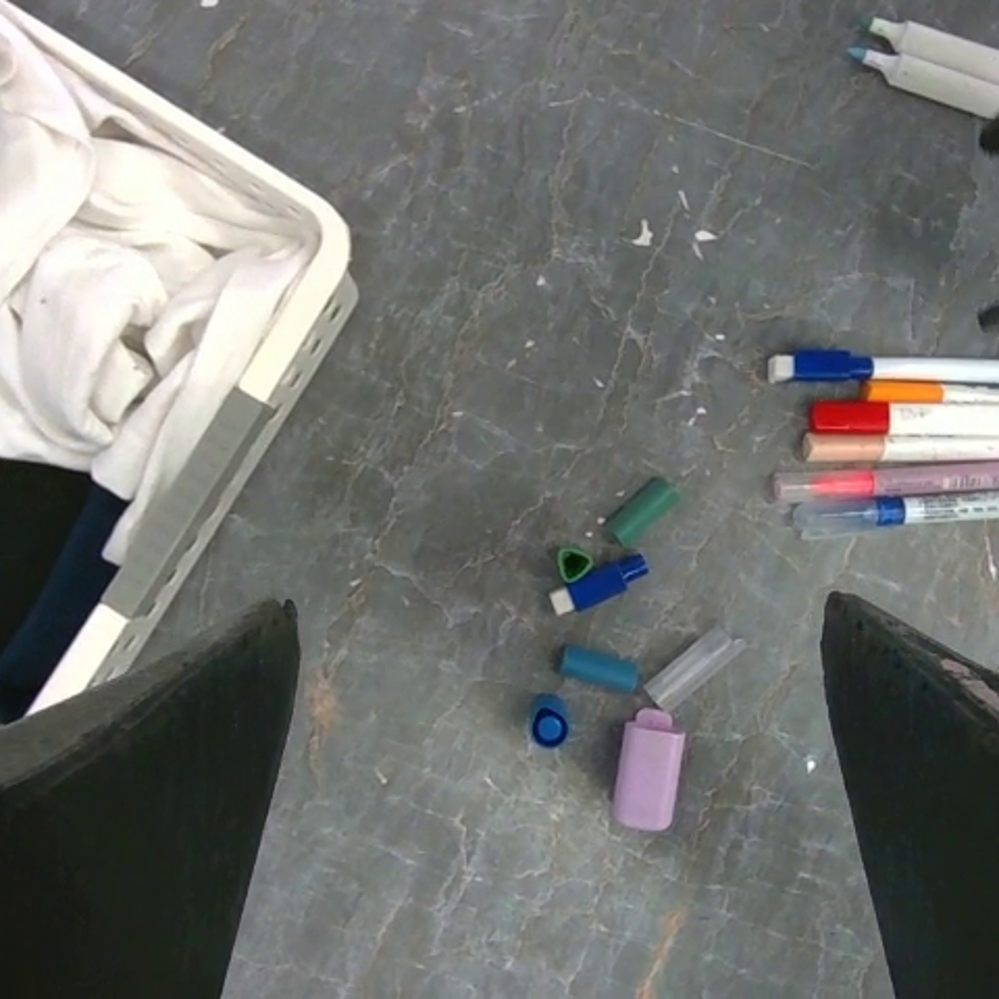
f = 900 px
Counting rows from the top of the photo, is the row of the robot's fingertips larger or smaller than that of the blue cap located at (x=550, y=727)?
The row number is smaller for the robot's fingertips.
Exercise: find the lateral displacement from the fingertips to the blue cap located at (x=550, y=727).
Roughly 0.004 m left for the blue cap located at (x=550, y=727).
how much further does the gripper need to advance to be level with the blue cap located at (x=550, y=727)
Around 0.068 m to go.
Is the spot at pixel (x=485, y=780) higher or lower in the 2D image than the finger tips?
In the 2D image, the spot at pixel (x=485, y=780) appears lower than the finger tips.
